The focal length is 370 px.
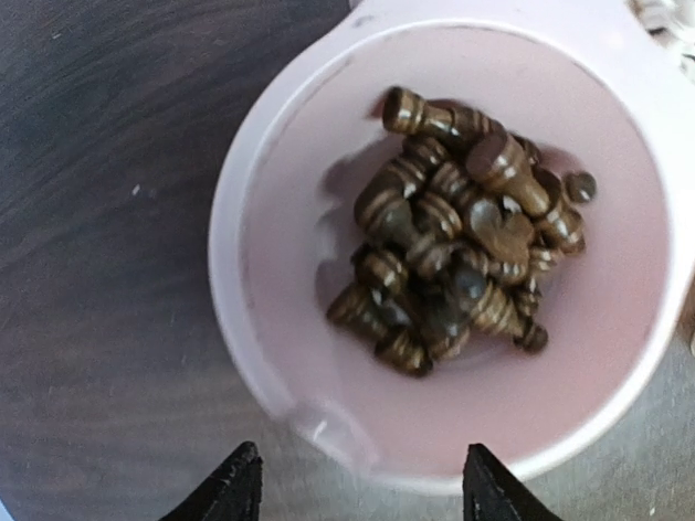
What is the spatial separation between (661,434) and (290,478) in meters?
0.200

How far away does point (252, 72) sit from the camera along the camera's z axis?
0.426ft

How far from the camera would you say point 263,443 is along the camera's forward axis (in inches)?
5.87

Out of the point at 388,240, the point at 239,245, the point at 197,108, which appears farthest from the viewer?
the point at 197,108

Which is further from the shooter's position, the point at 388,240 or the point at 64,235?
the point at 64,235

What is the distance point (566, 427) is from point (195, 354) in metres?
0.141

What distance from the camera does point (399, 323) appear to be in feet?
0.383

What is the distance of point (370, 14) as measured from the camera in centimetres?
7.7

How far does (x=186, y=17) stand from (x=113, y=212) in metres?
0.091

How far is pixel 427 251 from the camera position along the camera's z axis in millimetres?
107

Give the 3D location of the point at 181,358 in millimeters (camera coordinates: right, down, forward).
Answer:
(-72, 42, 146)

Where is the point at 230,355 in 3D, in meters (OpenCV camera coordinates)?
(-0.048, 0.039, 0.144)

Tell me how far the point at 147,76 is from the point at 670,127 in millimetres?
192

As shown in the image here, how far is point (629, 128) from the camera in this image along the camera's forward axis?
0.081 meters

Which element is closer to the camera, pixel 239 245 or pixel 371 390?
pixel 239 245

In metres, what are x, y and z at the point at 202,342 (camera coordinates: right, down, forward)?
(-0.060, 0.034, 0.145)

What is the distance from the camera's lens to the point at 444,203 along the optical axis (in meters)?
0.105

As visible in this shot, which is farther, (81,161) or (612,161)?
(81,161)

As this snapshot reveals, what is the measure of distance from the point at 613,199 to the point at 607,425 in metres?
0.072

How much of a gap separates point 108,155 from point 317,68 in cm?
11.4

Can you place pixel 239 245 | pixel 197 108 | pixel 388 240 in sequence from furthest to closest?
pixel 197 108 → pixel 388 240 → pixel 239 245

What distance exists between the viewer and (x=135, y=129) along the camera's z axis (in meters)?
0.135

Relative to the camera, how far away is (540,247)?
11.0 centimetres
